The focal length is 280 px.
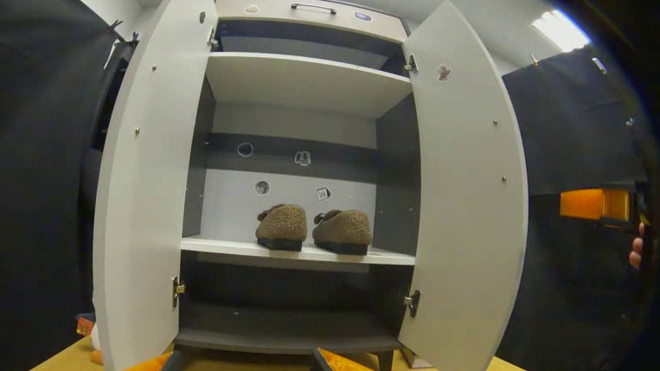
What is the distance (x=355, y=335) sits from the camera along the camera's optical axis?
489 millimetres

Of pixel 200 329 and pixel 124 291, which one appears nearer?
pixel 124 291

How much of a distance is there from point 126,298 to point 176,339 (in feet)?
0.753

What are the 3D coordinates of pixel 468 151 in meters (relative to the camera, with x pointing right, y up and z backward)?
(0.219, 0.068, -0.395)

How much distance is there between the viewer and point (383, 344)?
0.451 metres

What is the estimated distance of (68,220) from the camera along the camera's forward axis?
1.859ft

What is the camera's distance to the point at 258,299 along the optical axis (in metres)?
0.647

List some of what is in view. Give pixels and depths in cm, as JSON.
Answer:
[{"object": "shoe cabinet", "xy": [303, 80], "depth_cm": 63.3}]

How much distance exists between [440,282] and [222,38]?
0.811 metres

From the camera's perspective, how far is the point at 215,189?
2.294 ft

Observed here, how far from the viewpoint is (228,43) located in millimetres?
651

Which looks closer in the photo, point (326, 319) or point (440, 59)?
point (440, 59)

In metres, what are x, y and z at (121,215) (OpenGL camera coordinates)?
(-0.192, -0.025, -0.203)

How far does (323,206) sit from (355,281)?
253 mm

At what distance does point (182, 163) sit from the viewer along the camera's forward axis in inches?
15.76

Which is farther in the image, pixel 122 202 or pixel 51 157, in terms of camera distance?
pixel 51 157

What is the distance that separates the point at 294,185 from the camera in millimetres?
753

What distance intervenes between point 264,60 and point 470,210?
1.676ft
